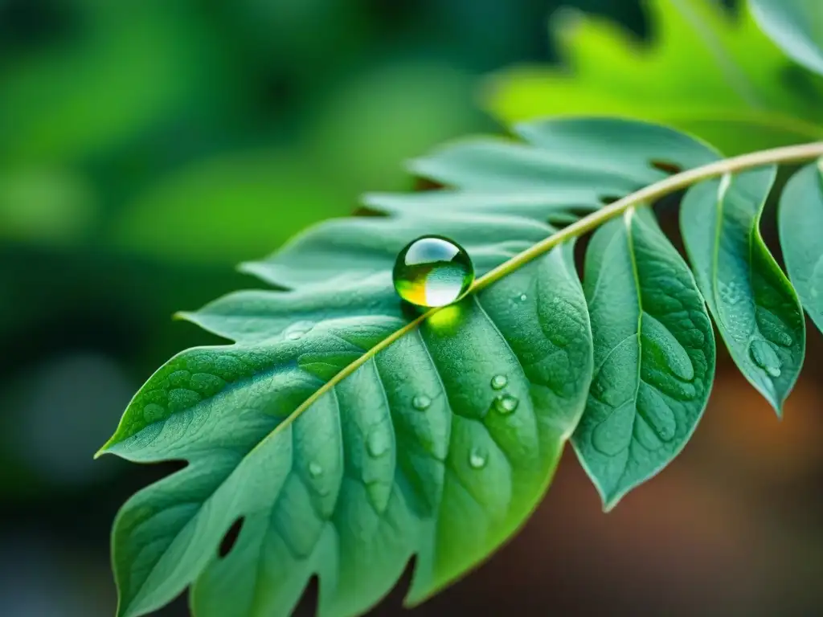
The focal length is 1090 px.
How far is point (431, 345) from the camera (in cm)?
10.8
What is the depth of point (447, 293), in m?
0.111
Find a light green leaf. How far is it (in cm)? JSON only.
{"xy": [642, 354], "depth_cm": 10.8}
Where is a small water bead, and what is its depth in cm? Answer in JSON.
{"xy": [433, 271], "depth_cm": 11.2}
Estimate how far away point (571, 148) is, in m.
0.140
